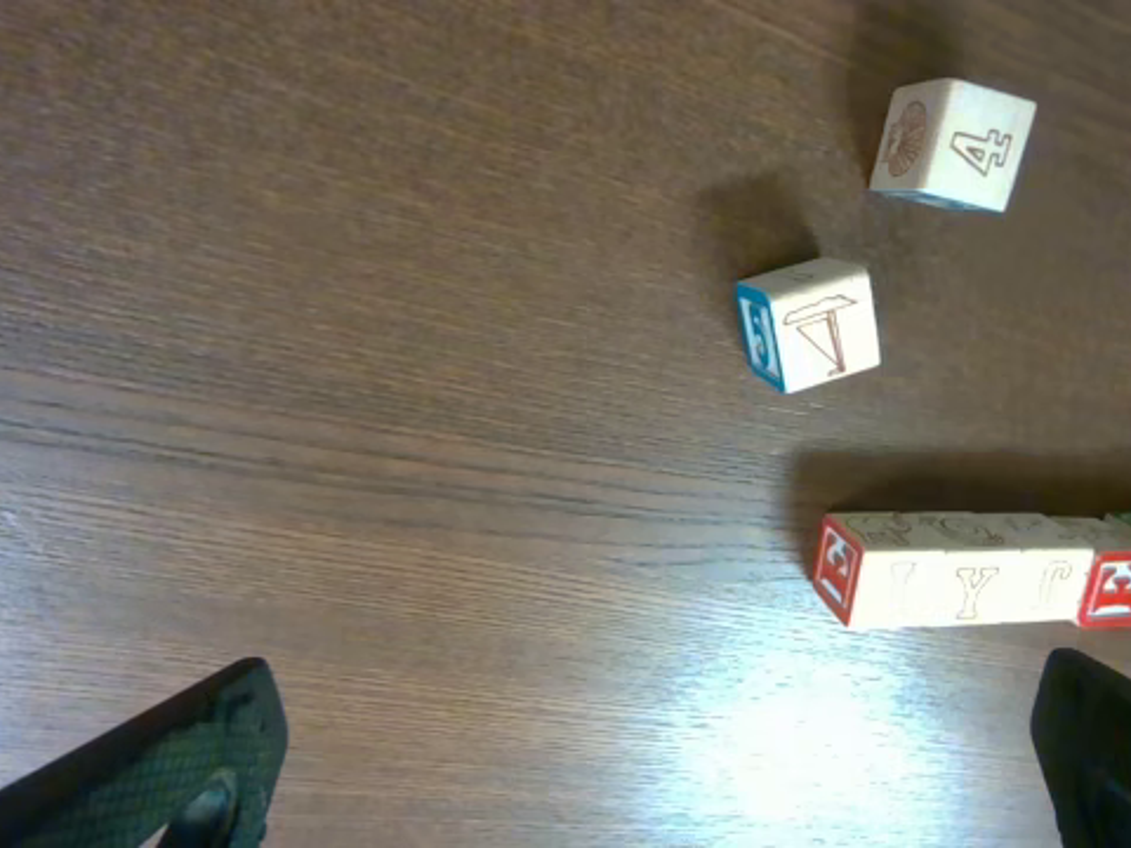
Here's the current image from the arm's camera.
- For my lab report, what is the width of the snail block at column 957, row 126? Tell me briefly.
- Looks like 0.038 m.
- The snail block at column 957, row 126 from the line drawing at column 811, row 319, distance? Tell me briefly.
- Approximately 0.065 m.
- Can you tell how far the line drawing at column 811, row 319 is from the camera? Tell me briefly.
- Its depth is about 0.215 m.
